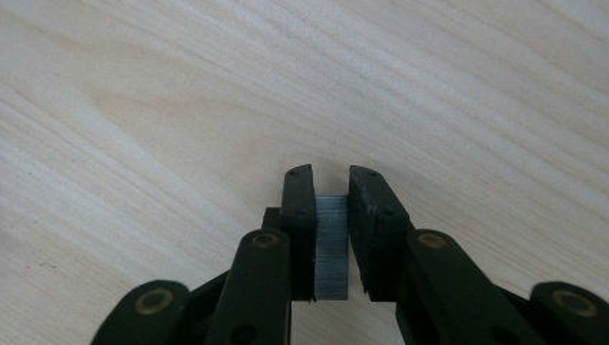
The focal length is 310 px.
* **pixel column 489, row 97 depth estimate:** 4.7 in
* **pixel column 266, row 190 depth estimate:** 4.6 in
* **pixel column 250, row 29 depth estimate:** 4.6 in
